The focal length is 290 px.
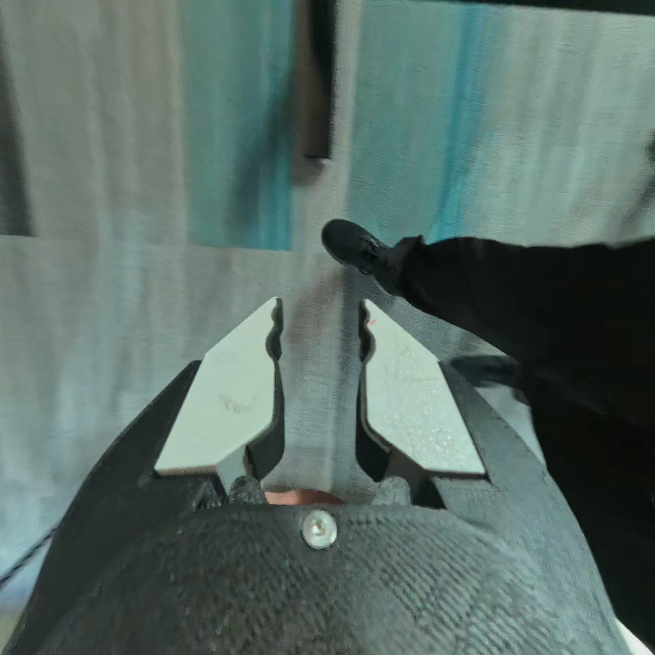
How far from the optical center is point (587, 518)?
0.27 meters

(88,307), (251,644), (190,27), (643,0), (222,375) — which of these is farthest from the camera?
(88,307)

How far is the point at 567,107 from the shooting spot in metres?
0.78

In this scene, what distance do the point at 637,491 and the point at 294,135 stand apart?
0.92 m

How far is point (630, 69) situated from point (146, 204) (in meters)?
1.34

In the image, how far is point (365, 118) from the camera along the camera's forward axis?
78.0 cm

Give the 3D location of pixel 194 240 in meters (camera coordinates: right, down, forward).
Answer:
(-0.395, -0.259, 0.844)

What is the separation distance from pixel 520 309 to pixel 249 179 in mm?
754

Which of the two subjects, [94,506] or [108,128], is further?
[108,128]

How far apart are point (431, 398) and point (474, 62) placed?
1035 millimetres

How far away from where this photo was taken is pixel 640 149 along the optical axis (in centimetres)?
79.7

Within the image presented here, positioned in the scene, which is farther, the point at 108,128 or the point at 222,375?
the point at 108,128

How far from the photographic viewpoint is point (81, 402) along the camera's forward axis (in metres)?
0.96

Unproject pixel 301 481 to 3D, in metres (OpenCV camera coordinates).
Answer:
(-0.093, 0.549, 1.018)

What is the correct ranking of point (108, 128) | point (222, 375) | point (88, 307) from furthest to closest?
point (88, 307) → point (108, 128) → point (222, 375)

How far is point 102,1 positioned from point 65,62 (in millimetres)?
178

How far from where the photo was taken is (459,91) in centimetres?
76.7

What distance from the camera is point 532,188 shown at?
817 mm

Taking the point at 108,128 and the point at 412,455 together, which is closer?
the point at 412,455

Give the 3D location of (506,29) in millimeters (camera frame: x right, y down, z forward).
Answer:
(450, -753, 739)

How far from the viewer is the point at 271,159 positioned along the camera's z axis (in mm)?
799

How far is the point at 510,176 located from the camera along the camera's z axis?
811 mm

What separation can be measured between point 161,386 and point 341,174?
0.87m
